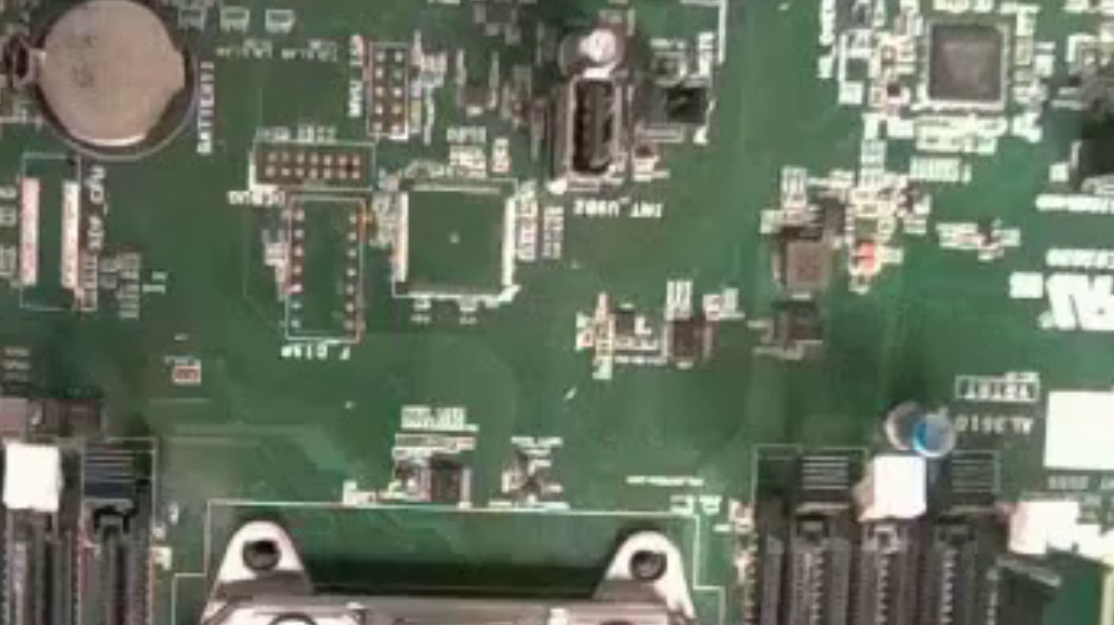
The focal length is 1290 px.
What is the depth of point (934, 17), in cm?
18.9
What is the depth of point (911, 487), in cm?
17.2
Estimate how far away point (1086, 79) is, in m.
0.19
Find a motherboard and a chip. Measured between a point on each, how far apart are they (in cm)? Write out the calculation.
Motherboard: pixel (442, 338), depth ~ 18.7 cm
Chip: pixel (966, 53), depth ~ 18.9 cm
Gap in the image plane ~ 8.9 cm
Depth gap = 18.9 - 18.7 = 0.2 cm
Total distance = sqrt(gap in the image plane**2 + depth gap**2) = sqrt(8.9**2 + 0.2**2) = 8.9 cm
